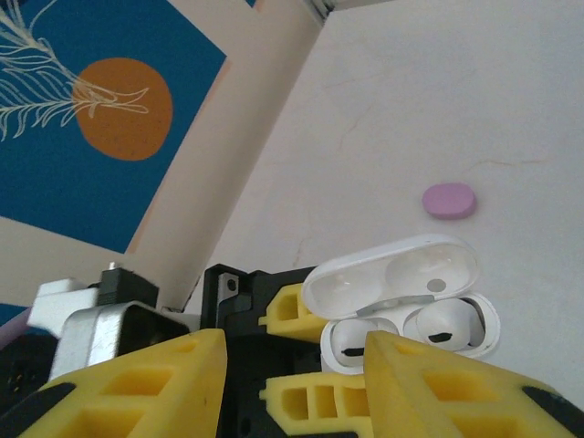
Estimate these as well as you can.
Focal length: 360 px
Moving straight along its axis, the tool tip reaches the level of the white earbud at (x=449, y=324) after 1.1 centimeters.
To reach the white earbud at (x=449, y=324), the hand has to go right.
